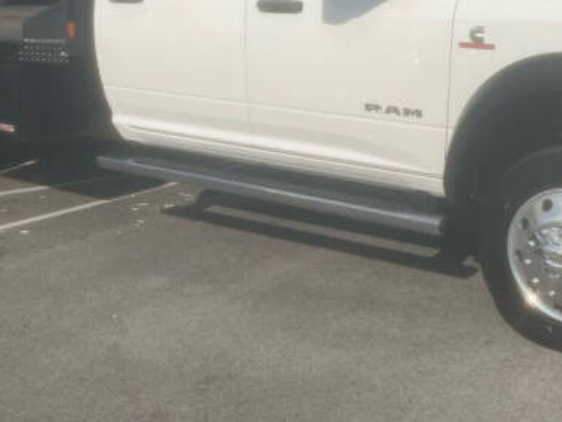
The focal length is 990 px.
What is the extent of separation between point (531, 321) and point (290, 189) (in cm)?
140

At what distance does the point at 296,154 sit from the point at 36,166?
3823 mm

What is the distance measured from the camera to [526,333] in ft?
13.5

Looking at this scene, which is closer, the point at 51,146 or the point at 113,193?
the point at 113,193

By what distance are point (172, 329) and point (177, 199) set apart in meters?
2.41

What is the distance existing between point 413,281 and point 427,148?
889 mm

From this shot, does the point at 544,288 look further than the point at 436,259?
No

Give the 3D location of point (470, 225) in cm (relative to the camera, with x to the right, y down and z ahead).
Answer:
(89, 7, 462)

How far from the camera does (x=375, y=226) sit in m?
5.89

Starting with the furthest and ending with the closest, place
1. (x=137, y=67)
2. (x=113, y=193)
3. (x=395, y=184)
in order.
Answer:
1. (x=113, y=193)
2. (x=137, y=67)
3. (x=395, y=184)

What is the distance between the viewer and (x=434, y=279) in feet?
16.3

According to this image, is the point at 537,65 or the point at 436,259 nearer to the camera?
the point at 537,65

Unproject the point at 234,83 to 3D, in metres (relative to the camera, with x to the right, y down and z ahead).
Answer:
(-0.24, -0.65, 5.04)

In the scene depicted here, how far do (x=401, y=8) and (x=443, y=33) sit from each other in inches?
10.1

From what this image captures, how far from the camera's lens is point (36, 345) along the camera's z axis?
440 centimetres

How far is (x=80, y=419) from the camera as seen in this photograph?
3711 millimetres

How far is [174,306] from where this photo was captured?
189 inches

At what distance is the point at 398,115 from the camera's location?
4.40 m

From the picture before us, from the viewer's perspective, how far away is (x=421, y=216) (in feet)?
14.1

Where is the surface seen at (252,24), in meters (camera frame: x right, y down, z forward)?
(-0.14, -0.92, 4.87)

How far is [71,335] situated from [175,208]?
2145 millimetres

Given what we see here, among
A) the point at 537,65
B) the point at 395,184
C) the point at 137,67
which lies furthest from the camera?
the point at 137,67

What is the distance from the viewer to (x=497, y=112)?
403 centimetres
